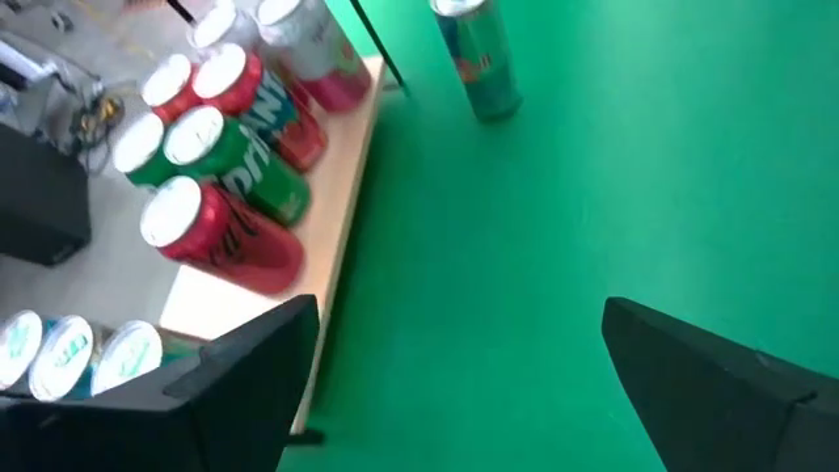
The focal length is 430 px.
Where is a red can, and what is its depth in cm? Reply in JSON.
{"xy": [202, 227], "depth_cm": 29.8}
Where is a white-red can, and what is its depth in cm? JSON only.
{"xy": [304, 37], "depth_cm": 37.0}
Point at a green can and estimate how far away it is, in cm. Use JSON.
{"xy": [216, 150], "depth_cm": 32.5}
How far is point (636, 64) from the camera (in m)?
0.399
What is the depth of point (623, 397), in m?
0.298
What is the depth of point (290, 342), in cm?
8.8
